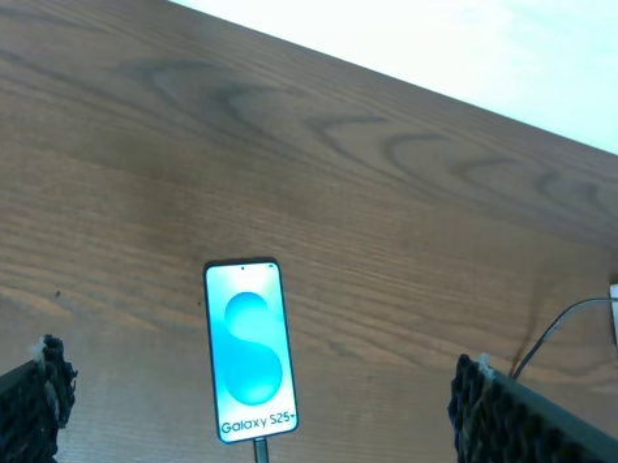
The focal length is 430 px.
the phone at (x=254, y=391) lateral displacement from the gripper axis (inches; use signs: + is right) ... -0.4
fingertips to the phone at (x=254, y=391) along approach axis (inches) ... 8.3
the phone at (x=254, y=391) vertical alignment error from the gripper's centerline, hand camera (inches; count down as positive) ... 8.8
